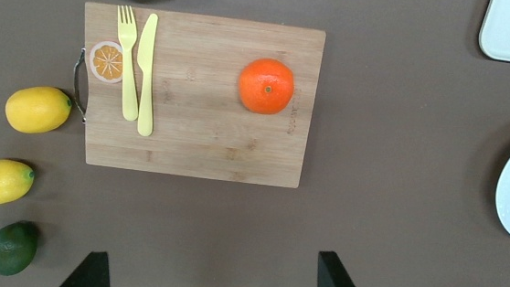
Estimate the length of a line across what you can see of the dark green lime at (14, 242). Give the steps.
Physical size ≈ 7.6 cm
Opposite edges: (14, 223), (14, 273)
Size in pixels = 273 − 223 = 50 px
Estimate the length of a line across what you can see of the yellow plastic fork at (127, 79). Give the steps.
Physical size ≈ 15.8 cm
Opposite edges: (127, 5), (128, 120)
Size in pixels = √((128 − 127)² + (120 − 5)²) = 115 px
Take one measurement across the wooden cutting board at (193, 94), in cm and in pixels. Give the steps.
Physical size ≈ 32.4 cm
Opposite edges: (88, 82), (312, 109)
Size in pixels = √((312 − 88)² + (109 − 82)²) = 226 px
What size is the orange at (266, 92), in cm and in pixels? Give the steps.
Physical size ≈ 7.1 cm
Opposite edges: (266, 58), (266, 113)
Size in pixels = 113 − 58 = 55 px
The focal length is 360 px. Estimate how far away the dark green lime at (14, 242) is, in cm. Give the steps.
Depth = focal length × physical size ÷ size in pixels = 360 × 7.6 ÷ 50 = 54.7 cm
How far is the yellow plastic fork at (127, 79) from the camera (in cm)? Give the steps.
Depth = focal length × physical size ÷ size in pixels = 360 × 15.8 ÷ 115 = 49.5 cm
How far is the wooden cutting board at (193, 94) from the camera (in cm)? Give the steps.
Depth = focal length × physical size ÷ size in pixels = 360 × 32.4 ÷ 226 = 51.6 cm
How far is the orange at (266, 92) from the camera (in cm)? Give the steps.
Depth = focal length × physical size ÷ size in pixels = 360 × 7.1 ÷ 55 = 46.5 cm
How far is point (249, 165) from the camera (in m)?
0.540
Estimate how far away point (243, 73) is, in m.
0.461
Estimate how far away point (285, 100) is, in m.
0.457
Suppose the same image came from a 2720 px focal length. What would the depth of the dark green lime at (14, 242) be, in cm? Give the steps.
Depth = focal length × physical size ÷ size in pixels = 2720 × 7.6 ÷ 50 = 413.4 cm
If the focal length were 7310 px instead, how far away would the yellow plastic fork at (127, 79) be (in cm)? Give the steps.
Depth = focal length × physical size ÷ size in pixels = 7310 × 15.8 ÷ 115 = 1004.3 cm
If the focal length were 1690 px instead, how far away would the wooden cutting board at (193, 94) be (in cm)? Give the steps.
Depth = focal length × physical size ÷ size in pixels = 1690 × 32.4 ÷ 226 = 242.3 cm
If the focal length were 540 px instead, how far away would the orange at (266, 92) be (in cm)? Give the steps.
Depth = focal length × physical size ÷ size in pixels = 540 × 7.1 ÷ 55 = 69.7 cm
